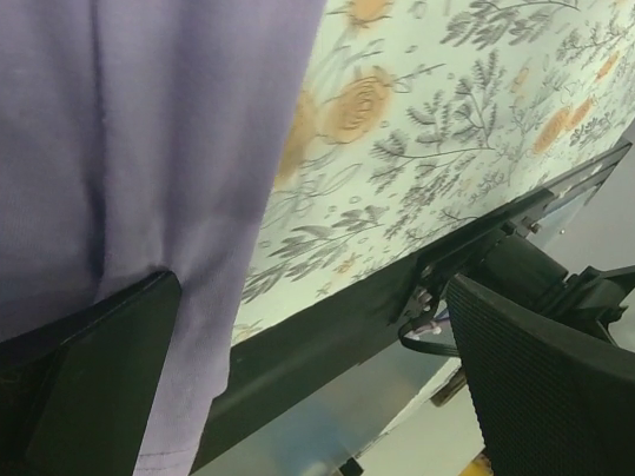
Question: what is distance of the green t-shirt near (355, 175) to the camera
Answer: There isn't a green t-shirt in this view.

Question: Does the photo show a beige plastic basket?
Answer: No

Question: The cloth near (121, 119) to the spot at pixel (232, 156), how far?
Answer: 3.4 cm

